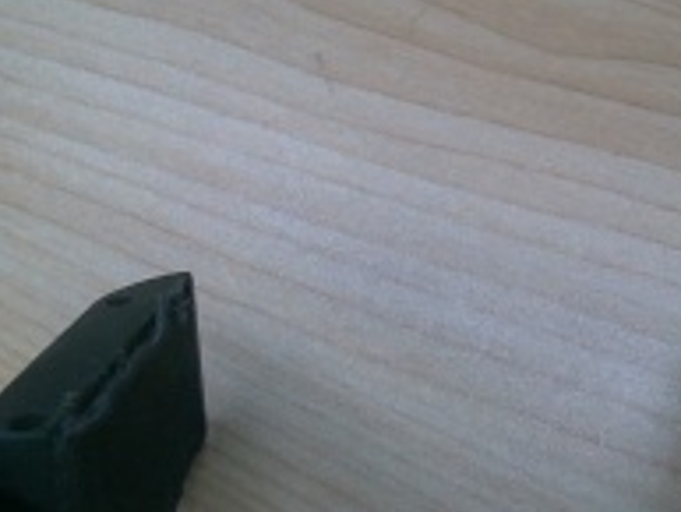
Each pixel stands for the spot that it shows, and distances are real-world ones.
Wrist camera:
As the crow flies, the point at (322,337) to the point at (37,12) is 0.089m.
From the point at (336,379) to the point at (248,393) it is 0.013m.
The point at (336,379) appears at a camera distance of 0.112m.
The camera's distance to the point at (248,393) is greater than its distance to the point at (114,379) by 0.041m.
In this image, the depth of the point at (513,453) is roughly 0.105m.
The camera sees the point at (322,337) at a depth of 0.115m.
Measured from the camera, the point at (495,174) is 0.126m away.
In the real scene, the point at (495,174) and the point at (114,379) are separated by 0.076m, point to point.
